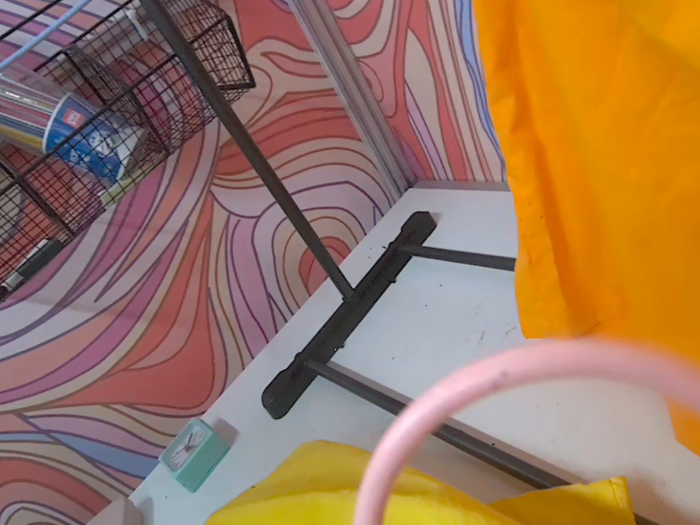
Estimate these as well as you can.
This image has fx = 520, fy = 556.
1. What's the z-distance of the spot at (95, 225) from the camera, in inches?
25.8 inches
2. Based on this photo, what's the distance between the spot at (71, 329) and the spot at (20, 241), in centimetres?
11.6 centimetres
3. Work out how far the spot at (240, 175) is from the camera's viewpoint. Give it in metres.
0.744 metres
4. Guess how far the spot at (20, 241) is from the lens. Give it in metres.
0.593 metres
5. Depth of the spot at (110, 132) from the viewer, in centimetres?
51.7 centimetres
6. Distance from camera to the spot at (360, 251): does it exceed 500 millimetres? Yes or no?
yes
